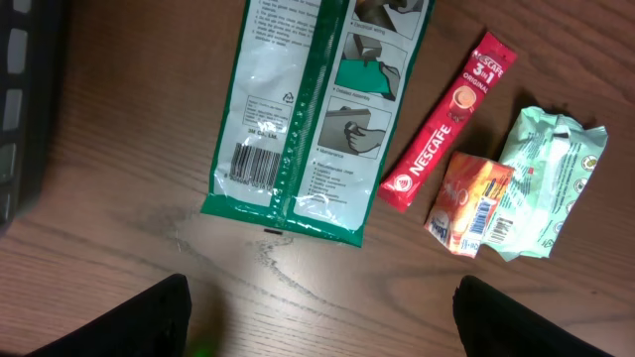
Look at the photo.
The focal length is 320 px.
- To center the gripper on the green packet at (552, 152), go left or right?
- right
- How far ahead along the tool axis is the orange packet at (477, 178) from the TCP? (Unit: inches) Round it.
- 5 inches
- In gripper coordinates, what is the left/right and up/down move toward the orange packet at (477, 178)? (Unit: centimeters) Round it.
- 11 centimeters to the right / 3 centimeters down
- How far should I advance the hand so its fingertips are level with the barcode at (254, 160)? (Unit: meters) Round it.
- 0.16 meters
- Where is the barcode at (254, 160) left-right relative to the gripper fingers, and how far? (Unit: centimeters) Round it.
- 5 centimeters to the left
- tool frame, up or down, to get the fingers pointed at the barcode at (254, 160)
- down
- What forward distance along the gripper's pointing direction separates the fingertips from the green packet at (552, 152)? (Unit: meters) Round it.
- 0.17 meters
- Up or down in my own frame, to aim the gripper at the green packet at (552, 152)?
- down
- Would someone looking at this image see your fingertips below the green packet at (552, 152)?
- yes
